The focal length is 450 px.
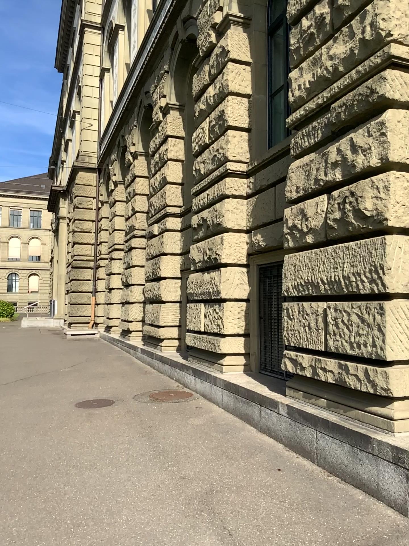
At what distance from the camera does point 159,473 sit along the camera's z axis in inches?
147

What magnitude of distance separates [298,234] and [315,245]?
33 cm

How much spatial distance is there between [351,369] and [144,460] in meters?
1.94

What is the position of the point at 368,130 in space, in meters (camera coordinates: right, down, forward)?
(1.37, -1.14, 3.77)

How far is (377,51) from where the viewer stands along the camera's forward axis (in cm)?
377

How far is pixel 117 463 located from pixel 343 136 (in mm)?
3486

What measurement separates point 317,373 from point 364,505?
123cm

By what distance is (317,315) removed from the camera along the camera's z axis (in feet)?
13.8

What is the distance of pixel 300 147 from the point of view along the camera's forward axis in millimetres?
4762

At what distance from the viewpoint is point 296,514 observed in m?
3.09

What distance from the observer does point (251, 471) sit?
148 inches

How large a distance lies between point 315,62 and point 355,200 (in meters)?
1.77

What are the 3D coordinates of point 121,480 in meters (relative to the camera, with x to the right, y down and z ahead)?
(-0.65, 1.69, 3.61)

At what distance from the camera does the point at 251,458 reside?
3986mm

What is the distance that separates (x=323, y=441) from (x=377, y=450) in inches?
24.3

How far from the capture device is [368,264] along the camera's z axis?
3.60 metres

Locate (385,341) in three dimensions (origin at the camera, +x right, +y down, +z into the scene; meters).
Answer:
(1.36, 0.55, 3.38)

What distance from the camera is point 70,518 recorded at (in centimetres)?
304
